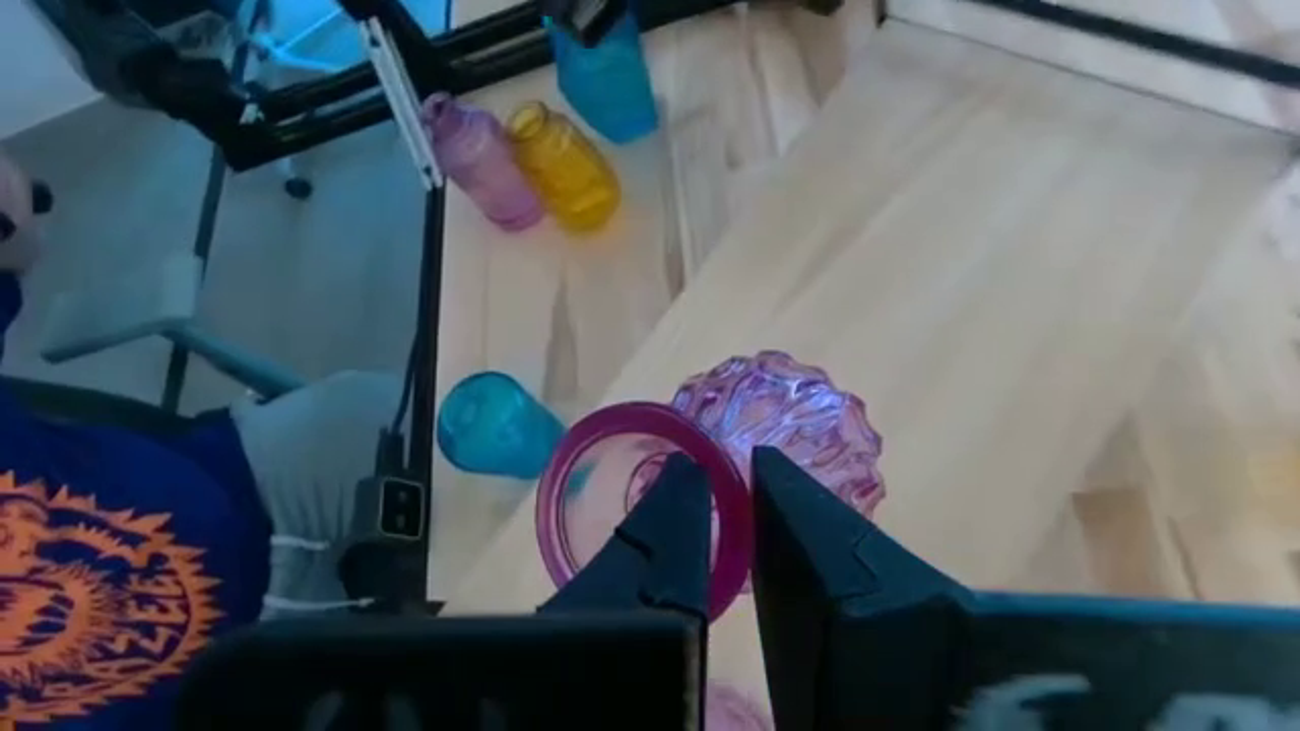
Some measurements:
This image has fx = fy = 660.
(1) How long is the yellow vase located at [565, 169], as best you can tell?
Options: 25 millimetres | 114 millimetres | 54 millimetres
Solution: 114 millimetres
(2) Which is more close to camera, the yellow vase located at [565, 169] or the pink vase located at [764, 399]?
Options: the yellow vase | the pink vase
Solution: the pink vase
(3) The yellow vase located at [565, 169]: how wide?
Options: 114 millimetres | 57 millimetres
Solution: 57 millimetres
